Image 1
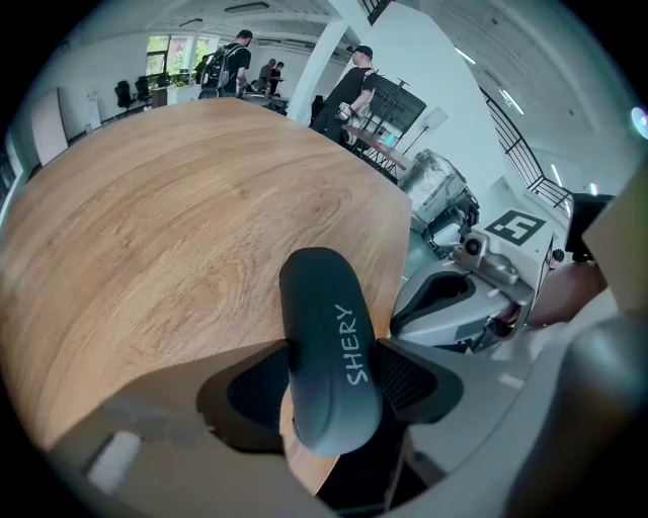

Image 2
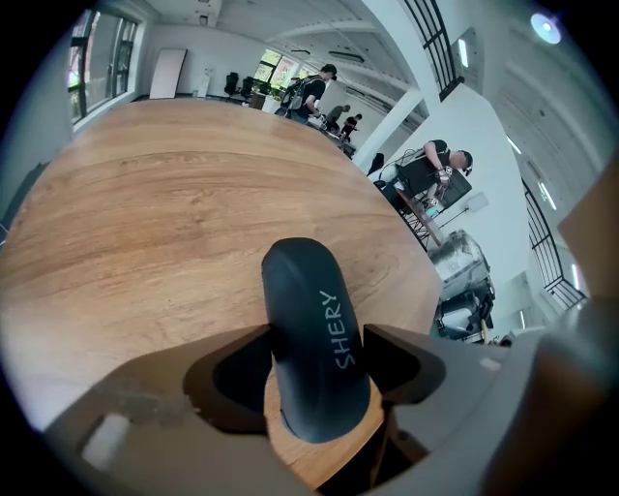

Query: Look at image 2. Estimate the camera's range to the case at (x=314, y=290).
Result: 102 mm
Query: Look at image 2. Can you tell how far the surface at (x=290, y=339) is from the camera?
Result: 98 mm
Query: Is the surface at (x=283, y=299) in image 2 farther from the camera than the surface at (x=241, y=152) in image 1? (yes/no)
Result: no
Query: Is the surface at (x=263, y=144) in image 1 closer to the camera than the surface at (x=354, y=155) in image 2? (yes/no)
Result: yes
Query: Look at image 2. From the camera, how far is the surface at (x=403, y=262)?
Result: 306 mm
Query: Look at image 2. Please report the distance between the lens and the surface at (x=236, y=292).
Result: 114 mm
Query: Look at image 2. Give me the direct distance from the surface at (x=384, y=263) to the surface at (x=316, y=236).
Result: 147 mm
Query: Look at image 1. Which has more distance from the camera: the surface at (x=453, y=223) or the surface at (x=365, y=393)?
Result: the surface at (x=453, y=223)
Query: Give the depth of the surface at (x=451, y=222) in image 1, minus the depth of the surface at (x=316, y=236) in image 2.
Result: 1608 mm
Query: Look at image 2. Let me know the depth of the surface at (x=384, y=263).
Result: 258 mm
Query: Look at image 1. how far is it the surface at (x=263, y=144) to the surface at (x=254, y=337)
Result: 350 mm
